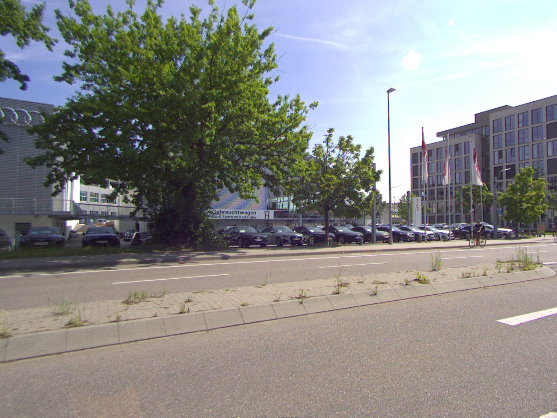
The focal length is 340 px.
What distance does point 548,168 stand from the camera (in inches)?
2666

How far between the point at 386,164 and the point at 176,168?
44.6 ft

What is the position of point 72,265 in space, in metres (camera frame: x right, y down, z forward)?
(-6.84, 1.82, 11.68)

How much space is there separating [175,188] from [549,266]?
1575 cm

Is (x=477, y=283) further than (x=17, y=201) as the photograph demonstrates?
No

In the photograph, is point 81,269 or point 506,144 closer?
point 81,269

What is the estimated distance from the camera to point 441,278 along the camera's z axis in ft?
22.4

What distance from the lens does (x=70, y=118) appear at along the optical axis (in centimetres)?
1549

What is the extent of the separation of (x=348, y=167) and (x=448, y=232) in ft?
39.0

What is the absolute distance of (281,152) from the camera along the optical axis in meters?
18.0

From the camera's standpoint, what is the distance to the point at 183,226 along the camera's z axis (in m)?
17.9

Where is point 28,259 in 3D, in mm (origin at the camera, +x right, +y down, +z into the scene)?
(-8776, 1702, 12413)

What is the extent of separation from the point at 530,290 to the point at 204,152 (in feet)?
58.6

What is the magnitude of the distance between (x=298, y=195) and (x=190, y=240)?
25.2 feet

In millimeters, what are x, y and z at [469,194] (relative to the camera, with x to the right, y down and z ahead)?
(28811, -2116, 50673)

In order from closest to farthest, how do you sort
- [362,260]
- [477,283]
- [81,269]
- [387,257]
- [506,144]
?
[477,283] → [81,269] → [362,260] → [387,257] → [506,144]

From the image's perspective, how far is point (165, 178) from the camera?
61.9 ft

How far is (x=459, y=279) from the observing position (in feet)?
22.9

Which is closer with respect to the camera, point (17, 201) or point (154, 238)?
point (154, 238)

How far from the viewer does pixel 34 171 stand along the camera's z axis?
99.5 ft

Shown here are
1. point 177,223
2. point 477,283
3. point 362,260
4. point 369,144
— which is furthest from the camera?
point 369,144

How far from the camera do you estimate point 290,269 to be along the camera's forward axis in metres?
9.87

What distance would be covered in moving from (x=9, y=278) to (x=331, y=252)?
11.9 meters
